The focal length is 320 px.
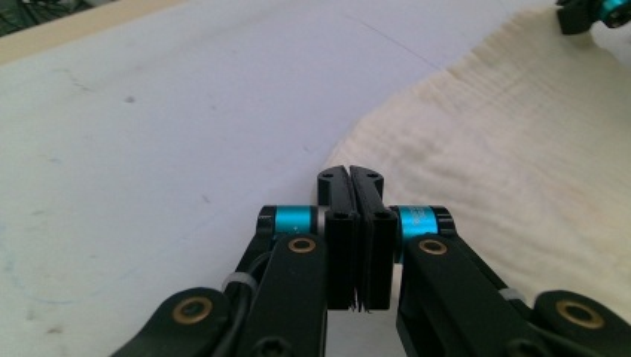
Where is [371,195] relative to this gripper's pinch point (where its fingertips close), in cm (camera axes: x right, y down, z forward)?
(0.7, -0.2, -1.7)

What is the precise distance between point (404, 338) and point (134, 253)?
0.140 m

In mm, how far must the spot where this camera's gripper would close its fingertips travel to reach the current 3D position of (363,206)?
24

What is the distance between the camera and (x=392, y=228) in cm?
8.2

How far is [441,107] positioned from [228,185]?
15.2cm

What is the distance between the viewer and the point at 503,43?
0.256 m

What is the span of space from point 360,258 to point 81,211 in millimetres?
164

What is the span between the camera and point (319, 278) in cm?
6.3

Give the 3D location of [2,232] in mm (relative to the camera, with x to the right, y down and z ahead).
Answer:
(-161, 28, 165)

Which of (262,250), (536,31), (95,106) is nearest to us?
(262,250)

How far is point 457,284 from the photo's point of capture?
6.1 centimetres

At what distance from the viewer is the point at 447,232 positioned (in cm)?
8.6

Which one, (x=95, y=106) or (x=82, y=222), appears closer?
(x=82, y=222)

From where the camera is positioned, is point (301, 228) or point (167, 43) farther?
point (167, 43)

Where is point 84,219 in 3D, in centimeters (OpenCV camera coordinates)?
(-12.3, 2.2, 17.0)

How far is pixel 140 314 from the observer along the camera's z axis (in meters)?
0.145

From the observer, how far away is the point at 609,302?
0.503 ft

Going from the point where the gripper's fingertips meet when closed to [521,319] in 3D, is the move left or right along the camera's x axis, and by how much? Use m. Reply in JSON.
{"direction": "right", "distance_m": 0.024}

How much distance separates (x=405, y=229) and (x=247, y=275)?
4.2 centimetres

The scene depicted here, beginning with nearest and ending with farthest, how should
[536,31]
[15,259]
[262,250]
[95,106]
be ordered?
[262,250], [15,259], [95,106], [536,31]

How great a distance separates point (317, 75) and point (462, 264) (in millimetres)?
199

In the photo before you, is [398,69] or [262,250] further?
[398,69]

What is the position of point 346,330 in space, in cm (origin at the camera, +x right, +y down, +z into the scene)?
(1.3, 6.8, 14.4)

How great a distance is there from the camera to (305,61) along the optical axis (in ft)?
0.815

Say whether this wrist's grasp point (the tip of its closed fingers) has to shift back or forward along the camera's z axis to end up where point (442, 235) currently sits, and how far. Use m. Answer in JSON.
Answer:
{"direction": "back", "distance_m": 0.028}

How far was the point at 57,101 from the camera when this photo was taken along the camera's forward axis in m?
0.218

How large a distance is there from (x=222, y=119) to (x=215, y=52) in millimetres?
73
